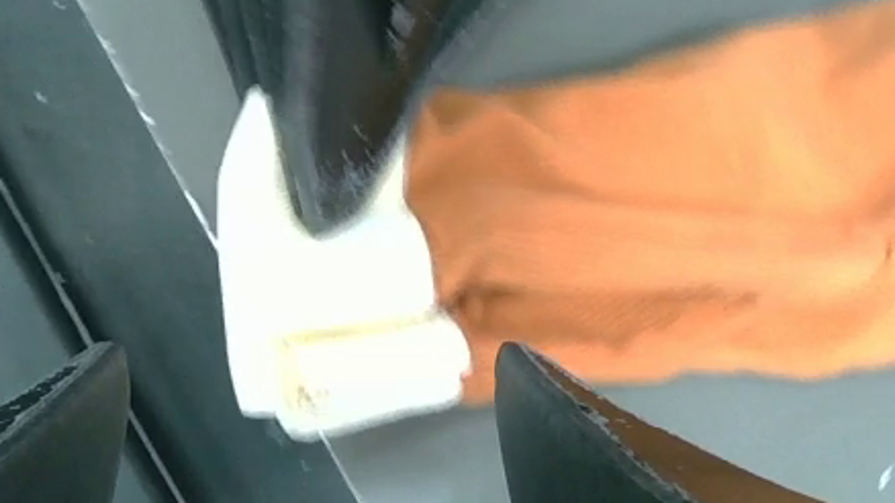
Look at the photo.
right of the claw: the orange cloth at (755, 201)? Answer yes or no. Yes.
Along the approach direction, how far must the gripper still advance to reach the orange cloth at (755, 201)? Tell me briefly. To be level with the orange cloth at (755, 201), the gripper must still advance 57 millimeters.
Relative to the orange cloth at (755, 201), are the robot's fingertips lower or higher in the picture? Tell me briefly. The robot's fingertips are lower in the picture.
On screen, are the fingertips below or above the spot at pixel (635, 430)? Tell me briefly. The fingertips appear above the spot at pixel (635, 430) in the photo.
